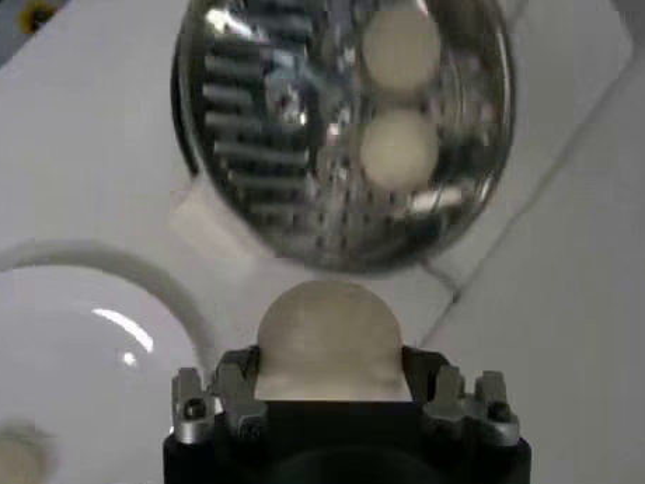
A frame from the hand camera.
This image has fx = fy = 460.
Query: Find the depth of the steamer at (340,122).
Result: approx. 434 mm
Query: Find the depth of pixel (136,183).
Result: approx. 509 mm
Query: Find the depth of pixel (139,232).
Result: approx. 514 mm
